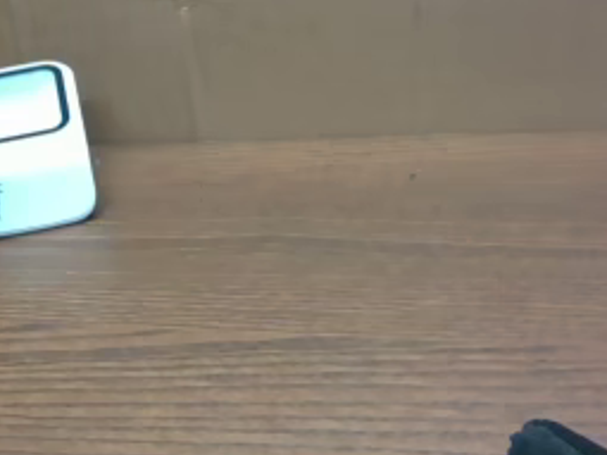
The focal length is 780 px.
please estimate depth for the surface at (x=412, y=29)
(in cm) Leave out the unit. 58.9
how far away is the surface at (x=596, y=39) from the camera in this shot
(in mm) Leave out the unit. 582
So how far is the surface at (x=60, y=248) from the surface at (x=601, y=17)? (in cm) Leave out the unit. 40.3
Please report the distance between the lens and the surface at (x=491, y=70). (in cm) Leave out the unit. 59.9
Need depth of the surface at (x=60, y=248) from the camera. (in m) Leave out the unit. 0.506
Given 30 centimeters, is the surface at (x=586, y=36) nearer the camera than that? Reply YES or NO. NO.
